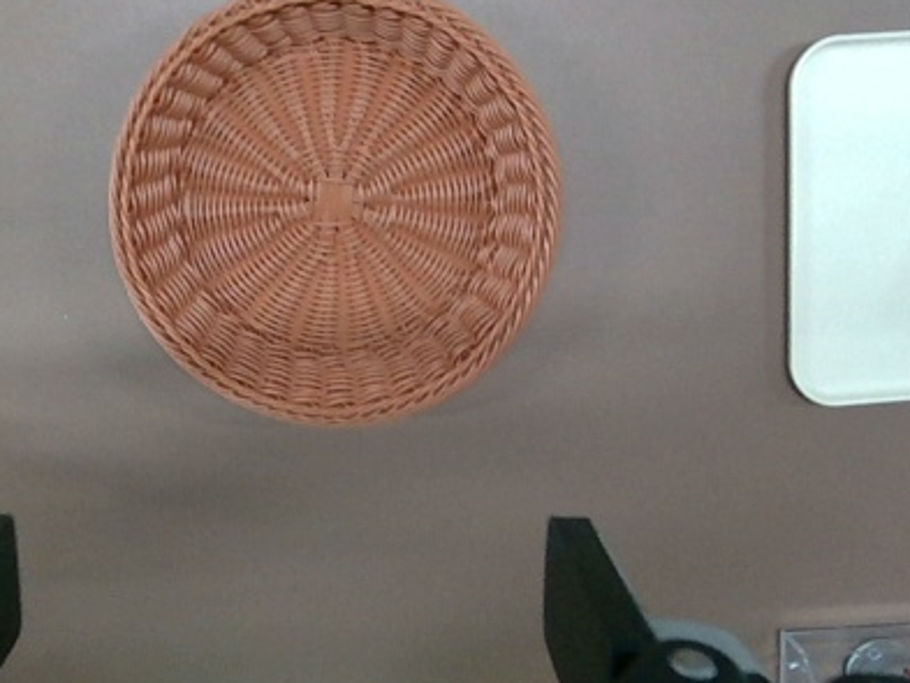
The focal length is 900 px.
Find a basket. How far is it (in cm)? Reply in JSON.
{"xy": [336, 197], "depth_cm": 62.6}
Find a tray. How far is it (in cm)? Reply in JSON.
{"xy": [892, 121], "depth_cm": 63.4}
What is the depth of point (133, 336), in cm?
64.9
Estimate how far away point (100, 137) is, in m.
0.630
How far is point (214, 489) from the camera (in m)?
0.664
